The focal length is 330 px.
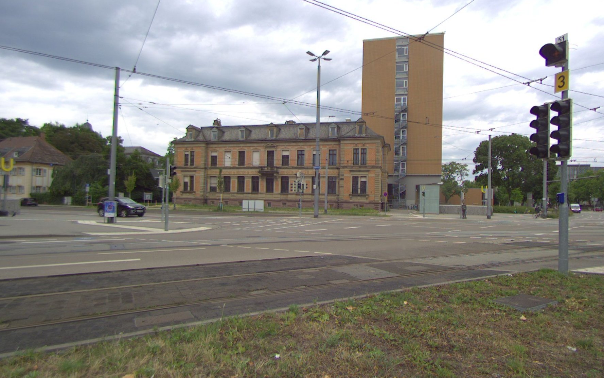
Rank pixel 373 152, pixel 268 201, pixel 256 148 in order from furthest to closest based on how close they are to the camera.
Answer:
pixel 268 201 → pixel 256 148 → pixel 373 152

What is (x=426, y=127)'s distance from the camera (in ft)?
244

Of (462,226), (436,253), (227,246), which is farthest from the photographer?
(462,226)

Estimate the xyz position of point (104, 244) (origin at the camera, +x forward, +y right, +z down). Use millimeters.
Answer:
(10452, -6062, 1647)

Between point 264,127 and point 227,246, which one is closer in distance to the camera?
point 227,246

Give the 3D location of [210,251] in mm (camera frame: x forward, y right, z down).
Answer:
(9359, -2539, 1661)

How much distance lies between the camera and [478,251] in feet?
33.8

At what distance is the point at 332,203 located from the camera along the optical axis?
52220 mm

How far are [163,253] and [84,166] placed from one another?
2422 inches

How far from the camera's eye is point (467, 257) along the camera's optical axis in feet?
30.0

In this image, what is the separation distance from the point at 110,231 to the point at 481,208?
168ft

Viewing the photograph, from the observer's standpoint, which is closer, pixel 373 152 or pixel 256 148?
pixel 373 152

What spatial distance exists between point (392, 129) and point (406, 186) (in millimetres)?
12744

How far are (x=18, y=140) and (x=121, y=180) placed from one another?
25553mm

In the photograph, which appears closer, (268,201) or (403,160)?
(268,201)

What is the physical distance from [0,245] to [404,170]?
239ft

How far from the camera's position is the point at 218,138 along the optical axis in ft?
190

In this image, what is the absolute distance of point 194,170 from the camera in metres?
58.3

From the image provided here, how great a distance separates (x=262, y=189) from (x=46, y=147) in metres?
46.1

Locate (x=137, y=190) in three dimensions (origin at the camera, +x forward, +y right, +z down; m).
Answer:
(63.33, -30.58, 0.37)

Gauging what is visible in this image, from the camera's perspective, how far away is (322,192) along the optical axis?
52.7 m

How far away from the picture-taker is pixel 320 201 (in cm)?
5274

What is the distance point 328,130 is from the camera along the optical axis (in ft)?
173
